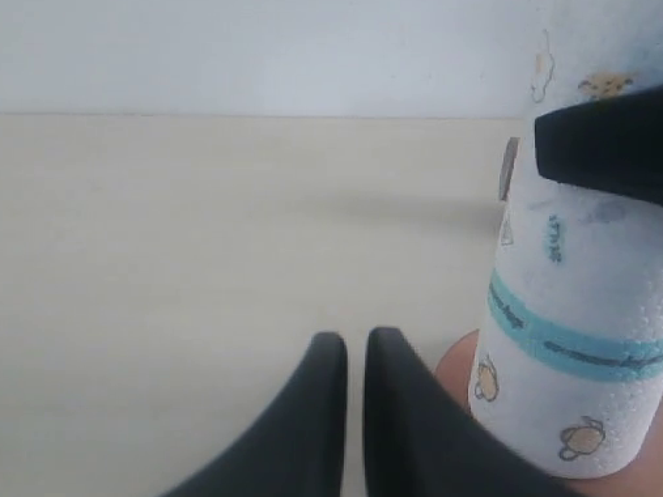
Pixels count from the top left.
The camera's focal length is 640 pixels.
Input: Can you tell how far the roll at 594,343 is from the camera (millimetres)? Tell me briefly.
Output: Roughly 224 millimeters from the viewpoint.
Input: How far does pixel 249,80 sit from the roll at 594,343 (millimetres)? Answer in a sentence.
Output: I get 507 millimeters.
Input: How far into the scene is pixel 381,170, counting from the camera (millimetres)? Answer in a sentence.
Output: It's 574 millimeters away.
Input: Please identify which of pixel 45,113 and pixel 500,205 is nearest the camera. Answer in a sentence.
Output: Pixel 500,205 is nearer.
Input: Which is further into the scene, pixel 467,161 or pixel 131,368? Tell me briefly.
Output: Farther: pixel 467,161
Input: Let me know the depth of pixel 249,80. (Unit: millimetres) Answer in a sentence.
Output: Pixel 249,80 sits about 653 millimeters away.
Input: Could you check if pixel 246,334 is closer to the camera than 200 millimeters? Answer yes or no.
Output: no
